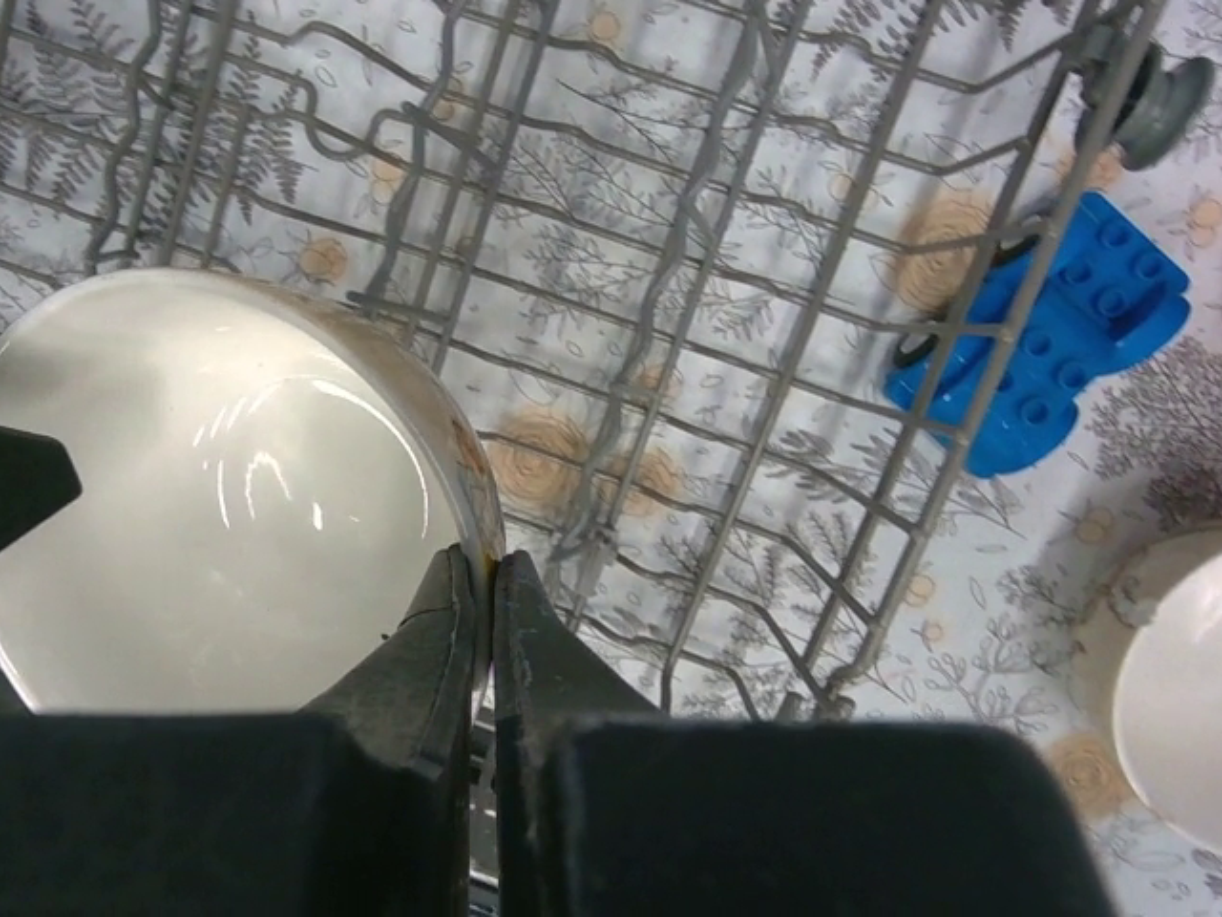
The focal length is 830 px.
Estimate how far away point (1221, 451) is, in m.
0.309
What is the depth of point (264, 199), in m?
0.295
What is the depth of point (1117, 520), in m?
0.317
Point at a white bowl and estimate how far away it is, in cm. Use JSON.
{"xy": [1182, 679], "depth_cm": 32.5}
